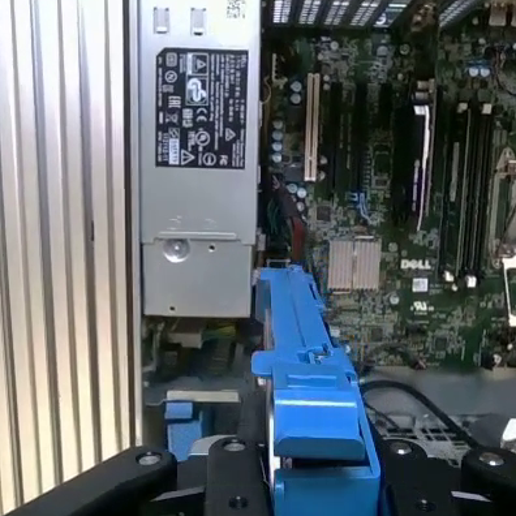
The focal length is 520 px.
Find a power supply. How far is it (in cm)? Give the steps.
Position in the image: (193, 219)
Edge pixels: (139, 127), (258, 128)
Span in pixels = √((258 − 139)² + (128 − 127)²) = 119 px
True span ≈ 6.7 cm
Depth = focal length × true span ÷ span in pixels = 520 × 6.7 ÷ 119 = 29.3 cm
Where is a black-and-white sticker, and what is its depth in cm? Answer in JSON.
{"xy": [202, 107], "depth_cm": 29.1}
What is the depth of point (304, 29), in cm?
42.6
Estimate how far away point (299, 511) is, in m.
0.106
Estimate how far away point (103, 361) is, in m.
0.504
